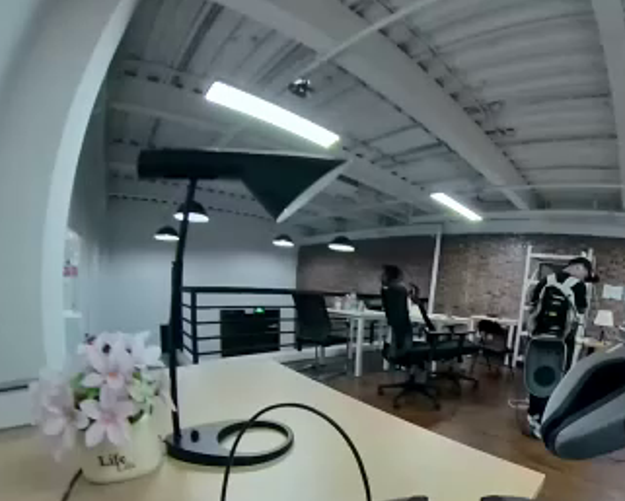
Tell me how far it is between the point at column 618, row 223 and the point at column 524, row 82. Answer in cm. I get 269 centimeters.
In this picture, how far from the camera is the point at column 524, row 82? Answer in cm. Its depth is about 205 centimeters.
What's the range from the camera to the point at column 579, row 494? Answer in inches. Approximately 29 inches.
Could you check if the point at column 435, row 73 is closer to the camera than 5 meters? Yes
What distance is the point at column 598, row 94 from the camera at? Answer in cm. The point at column 598, row 94 sits about 169 centimeters away.
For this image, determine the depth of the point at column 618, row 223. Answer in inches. Estimated at 108 inches.
